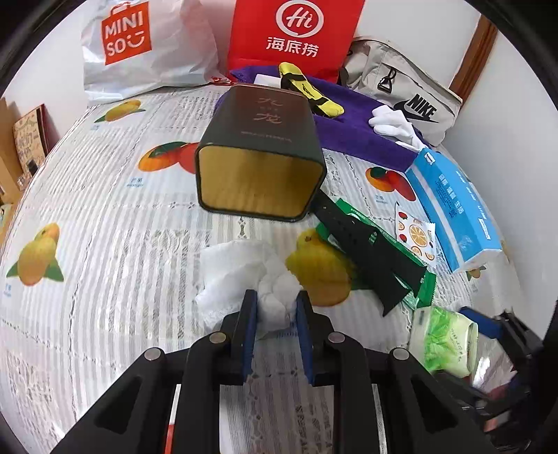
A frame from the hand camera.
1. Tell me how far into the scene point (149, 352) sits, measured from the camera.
around 0.063 m
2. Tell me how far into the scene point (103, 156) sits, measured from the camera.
around 0.165 m
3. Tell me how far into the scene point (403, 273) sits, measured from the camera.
around 0.154 m
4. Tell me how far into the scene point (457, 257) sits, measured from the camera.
around 0.174 m
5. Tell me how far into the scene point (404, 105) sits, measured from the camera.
around 0.333 m
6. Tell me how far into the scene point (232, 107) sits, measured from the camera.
around 0.132 m
